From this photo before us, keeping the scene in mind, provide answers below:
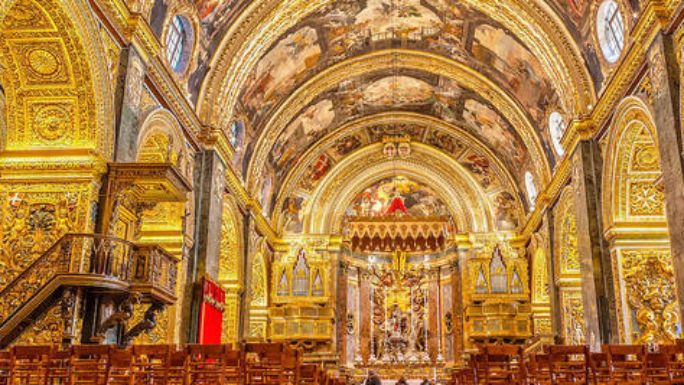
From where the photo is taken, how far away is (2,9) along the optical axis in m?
9.55

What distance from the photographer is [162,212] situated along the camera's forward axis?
16.4 meters

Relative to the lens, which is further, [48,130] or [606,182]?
[606,182]

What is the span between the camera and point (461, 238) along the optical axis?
26.8m

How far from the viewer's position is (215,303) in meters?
17.6

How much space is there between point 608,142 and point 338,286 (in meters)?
13.6

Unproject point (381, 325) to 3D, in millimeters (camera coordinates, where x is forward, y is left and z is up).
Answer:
(28639, -1601, -5235)

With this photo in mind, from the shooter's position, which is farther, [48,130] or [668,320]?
[668,320]

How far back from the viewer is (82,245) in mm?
10947

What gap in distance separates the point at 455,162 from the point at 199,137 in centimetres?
1274

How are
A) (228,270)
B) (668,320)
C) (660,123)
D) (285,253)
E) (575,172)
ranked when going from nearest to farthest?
(660,123) → (668,320) → (575,172) → (228,270) → (285,253)

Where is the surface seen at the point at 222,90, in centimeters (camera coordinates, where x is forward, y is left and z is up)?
(1825, 299, 260)

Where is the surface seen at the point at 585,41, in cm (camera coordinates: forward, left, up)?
(1634, -574, 357)

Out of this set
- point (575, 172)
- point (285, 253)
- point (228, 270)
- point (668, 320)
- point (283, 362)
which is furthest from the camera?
point (285, 253)

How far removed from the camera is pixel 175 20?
15757 millimetres

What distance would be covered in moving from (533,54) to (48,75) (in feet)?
39.4

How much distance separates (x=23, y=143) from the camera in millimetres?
12383

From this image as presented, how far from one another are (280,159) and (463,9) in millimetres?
8862

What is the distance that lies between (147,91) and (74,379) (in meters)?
7.71

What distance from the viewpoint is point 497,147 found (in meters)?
25.9

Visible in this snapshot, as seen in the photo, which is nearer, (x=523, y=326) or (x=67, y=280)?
(x=67, y=280)

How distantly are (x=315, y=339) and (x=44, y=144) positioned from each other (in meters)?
14.6

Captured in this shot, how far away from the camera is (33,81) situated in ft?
40.3
